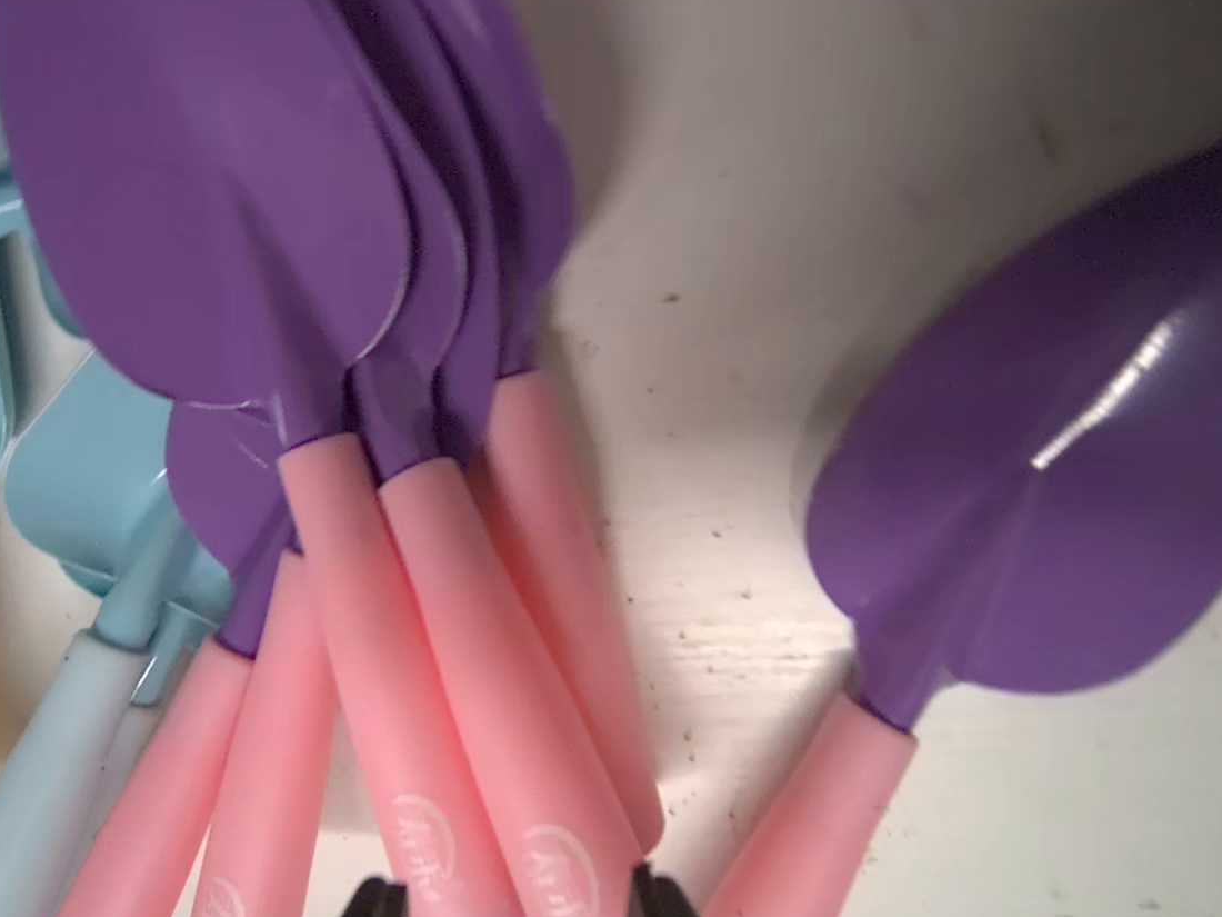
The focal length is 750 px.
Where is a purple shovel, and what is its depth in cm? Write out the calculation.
Location: (1063, 464)
Endpoints: (870, 397), (1139, 668)
Span in the image = sqrt((1139 - 870)^2 + (668 - 397)^2) = 382 px
True span: about 7.2 cm
Distance from the camera = focal length * true span / span in the image = 750 * 7.2 / 382 = 14.1 cm
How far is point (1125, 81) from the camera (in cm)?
13.0
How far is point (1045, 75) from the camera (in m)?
0.133
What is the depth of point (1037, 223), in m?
0.138
